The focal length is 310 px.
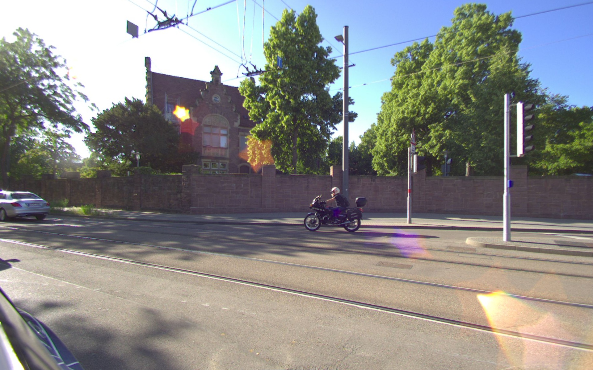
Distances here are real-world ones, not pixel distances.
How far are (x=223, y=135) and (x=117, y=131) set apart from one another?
16625 mm

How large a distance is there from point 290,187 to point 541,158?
15.3 metres

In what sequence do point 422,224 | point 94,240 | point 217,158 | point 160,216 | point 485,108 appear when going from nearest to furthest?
point 94,240
point 422,224
point 160,216
point 485,108
point 217,158

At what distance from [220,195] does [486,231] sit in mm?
12987

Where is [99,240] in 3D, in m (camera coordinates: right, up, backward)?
(-5.90, -1.67, -9.45)

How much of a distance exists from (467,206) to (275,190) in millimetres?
10723

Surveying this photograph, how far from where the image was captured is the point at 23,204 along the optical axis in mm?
14485

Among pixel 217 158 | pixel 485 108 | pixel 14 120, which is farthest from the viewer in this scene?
pixel 217 158

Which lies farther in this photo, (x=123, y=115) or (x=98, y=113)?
(x=123, y=115)

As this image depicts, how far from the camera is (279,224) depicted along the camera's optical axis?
13460 mm

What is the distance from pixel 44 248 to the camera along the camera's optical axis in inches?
315

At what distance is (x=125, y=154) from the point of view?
2689 centimetres

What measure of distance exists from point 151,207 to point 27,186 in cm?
1947

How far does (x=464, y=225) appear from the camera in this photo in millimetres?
12864

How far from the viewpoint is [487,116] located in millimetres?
18932

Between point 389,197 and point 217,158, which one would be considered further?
point 217,158

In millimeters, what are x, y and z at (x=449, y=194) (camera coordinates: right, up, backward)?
(8967, -593, -17498)

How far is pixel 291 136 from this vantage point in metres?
25.1

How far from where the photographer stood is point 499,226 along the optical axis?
12424 mm

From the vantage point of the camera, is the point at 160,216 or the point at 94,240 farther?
the point at 160,216

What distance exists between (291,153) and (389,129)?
14.3m

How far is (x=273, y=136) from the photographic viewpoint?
83.1ft

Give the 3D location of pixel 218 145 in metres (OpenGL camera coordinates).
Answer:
(-9.95, 5.16, -42.00)
